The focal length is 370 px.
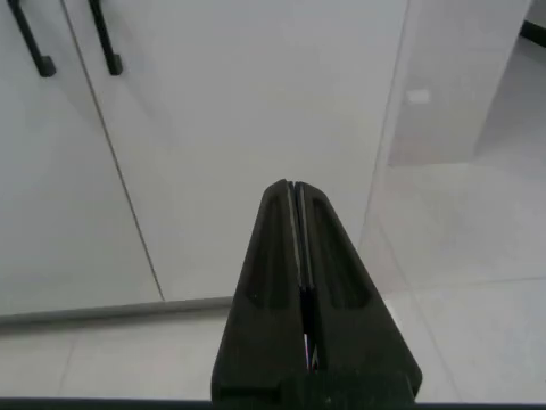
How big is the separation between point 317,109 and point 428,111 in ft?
2.601

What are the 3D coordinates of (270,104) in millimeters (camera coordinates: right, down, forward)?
(-4, -140, 515)

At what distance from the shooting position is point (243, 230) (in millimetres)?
675

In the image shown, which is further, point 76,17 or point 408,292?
point 408,292

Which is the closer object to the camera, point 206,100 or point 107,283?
point 206,100

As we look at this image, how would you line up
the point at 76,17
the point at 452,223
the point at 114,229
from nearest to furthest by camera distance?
the point at 76,17, the point at 114,229, the point at 452,223

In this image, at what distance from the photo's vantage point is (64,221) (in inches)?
24.43

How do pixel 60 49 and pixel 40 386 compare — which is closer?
pixel 60 49

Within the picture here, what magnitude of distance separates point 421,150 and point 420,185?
7.40 inches

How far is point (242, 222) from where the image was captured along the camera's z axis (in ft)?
2.171

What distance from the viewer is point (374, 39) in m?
0.472

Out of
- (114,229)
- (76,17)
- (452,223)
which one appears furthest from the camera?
(452,223)

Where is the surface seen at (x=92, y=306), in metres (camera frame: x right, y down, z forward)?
(-0.390, 0.220, 0.792)

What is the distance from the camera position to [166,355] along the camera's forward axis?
2.497 feet

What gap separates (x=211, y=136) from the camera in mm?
538

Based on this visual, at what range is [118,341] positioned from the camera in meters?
0.792

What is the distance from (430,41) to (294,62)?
0.737 metres

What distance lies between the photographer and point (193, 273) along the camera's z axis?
746mm

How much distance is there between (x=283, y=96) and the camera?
1.670ft

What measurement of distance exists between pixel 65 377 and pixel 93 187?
17.16 inches

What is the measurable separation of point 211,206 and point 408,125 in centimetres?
82.9

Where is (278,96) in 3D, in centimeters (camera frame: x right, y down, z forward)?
(0.7, -14.9, 50.8)

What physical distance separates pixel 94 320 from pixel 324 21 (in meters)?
0.776
